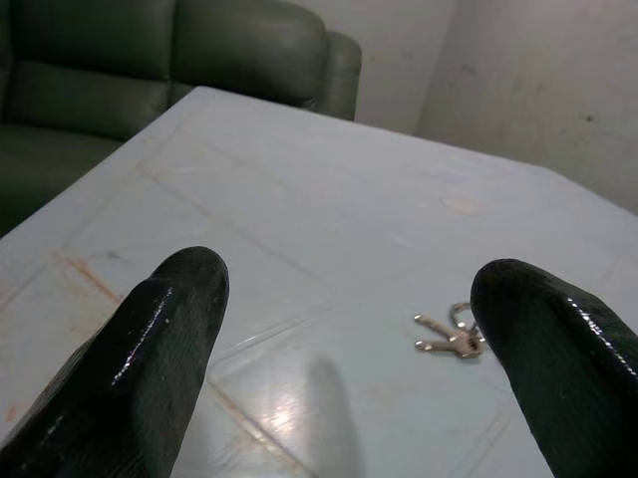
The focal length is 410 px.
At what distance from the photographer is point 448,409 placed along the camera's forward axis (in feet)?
0.66

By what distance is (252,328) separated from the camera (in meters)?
0.22

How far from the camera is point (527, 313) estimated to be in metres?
0.08

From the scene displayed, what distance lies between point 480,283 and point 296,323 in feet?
0.49

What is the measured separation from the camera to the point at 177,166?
395mm

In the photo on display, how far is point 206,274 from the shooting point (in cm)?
8.7

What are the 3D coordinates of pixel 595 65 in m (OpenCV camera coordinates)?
(0.622, -0.388, 0.910)

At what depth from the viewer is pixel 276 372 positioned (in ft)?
0.64

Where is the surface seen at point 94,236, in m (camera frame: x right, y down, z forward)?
(-0.149, 0.001, 0.260)

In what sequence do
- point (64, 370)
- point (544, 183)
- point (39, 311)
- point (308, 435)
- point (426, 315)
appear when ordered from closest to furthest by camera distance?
point (64, 370) → point (308, 435) → point (39, 311) → point (426, 315) → point (544, 183)

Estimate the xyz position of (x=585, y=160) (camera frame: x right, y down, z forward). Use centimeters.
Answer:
(59.8, -16.9, 90.7)

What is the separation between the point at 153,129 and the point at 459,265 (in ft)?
1.24

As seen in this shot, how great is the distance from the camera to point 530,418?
3.14 inches

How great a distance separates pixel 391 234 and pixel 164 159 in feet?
0.78

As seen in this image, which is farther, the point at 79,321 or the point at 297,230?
the point at 297,230

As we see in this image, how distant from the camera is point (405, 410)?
0.19 meters

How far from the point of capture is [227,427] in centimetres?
16.5

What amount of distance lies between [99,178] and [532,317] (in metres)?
0.35

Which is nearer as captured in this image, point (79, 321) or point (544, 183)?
point (79, 321)

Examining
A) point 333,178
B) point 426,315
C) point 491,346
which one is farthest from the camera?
point 333,178

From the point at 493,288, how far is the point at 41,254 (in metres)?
0.25

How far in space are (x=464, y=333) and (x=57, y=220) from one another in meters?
0.28
